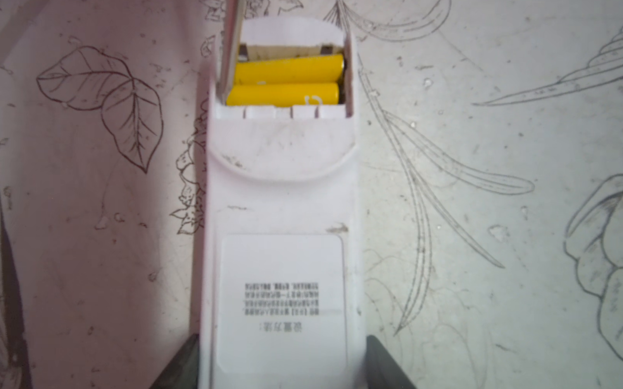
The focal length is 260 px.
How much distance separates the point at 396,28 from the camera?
0.126 meters

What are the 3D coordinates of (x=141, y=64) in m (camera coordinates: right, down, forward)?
(-0.076, -0.055, 0.111)

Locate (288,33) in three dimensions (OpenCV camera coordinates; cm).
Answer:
(-0.9, -5.8, 10.2)

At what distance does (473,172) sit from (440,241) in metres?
0.031

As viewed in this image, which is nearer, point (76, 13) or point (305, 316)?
point (305, 316)

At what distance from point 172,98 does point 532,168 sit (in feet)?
0.504

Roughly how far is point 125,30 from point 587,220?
0.210 metres

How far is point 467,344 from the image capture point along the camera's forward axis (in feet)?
0.339

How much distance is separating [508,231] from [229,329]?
112 mm

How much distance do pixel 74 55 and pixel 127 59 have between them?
0.081ft

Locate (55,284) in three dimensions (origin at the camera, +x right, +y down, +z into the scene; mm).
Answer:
(-101, 33, 91)

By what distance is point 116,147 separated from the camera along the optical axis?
0.103 meters

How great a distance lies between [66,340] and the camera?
8.8 centimetres

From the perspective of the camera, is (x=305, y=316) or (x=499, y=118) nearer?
(x=305, y=316)

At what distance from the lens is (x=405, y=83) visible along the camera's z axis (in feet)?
0.397

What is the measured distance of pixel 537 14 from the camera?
13.3cm

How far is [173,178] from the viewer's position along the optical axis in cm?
10.3

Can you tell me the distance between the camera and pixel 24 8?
0.110 meters

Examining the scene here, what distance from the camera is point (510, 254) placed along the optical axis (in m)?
0.112

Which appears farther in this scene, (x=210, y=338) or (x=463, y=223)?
(x=463, y=223)

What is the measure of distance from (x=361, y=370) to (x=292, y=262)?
3.8cm
